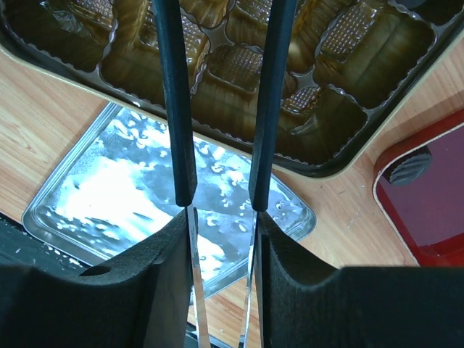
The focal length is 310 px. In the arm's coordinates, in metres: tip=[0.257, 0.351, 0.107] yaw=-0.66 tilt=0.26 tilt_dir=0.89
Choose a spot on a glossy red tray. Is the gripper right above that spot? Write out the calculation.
Glossy red tray: pixel (454, 213)
Going straight down, the gripper lands at: (228, 132)
Error right in the image ~ 0.194 m
Error up in the image ~ -0.080 m
Image right, in the arm's axes = (cos(yaw), sin(yaw)) = (cos(-0.66), sin(-0.66)) = (0.790, -0.613)
Image up, in the arm's axes = (-sin(yaw), cos(yaw)) = (0.613, 0.790)
Move = error right * image right + error up * image up = 0.194 * (0.790, -0.613) + (-0.080) * (0.613, 0.790) = (0.104, -0.182) m
Goal = tip + move = (0.257, 0.351) + (0.104, -0.182) = (0.361, 0.169) m
Distance to move = sqrt(0.104**2 + (-0.182)**2) = 0.210 m
Lined up (within 0.02 m)? 0.210 >= 0.02, so no
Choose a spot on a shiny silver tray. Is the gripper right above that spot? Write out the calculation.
Shiny silver tray: pixel (102, 204)
Going straight down, the gripper lands at: (228, 132)
Error right in the image ~ -0.105 m
Error up in the image ~ -0.067 m
Image right, in the arm's axes = (cos(yaw), sin(yaw)) = (cos(-0.66), sin(-0.66)) = (0.790, -0.613)
Image up, in the arm's axes = (-sin(yaw), cos(yaw)) = (0.613, 0.790)
Move = error right * image right + error up * image up = -0.105 * (0.790, -0.613) + (-0.067) * (0.613, 0.790) = (-0.124, 0.011) m
Goal = tip + move = (0.257, 0.351) + (-0.124, 0.011) = (0.133, 0.362) m
Distance to move = sqrt((-0.124)**2 + 0.011**2) = 0.124 m
Lined up (within 0.02 m)? 0.124 >= 0.02, so no
